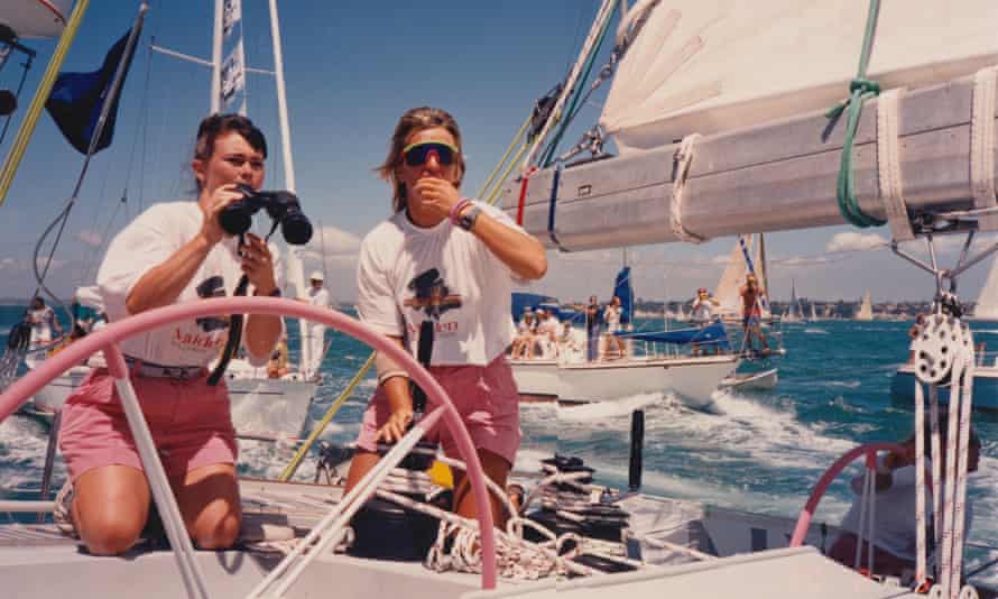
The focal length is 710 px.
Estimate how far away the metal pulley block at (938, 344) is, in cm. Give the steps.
Opposite edges: (941, 312), (941, 383)
Real size ≈ 18.4 cm
Apparent size = 383 − 312 = 71 px
Distance from the camera = focal length × real size / apparent size = 710 × 18.4 / 71 = 184.0 cm
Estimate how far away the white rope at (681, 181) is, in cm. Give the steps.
Opposite edges: (687, 135), (694, 243)
Real size ≈ 37.0 cm
Apparent size = √((694 − 687)² + (243 − 135)²) = 108 px
Distance from the camera = focal length × real size / apparent size = 710 × 37.0 / 108 = 243.2 cm
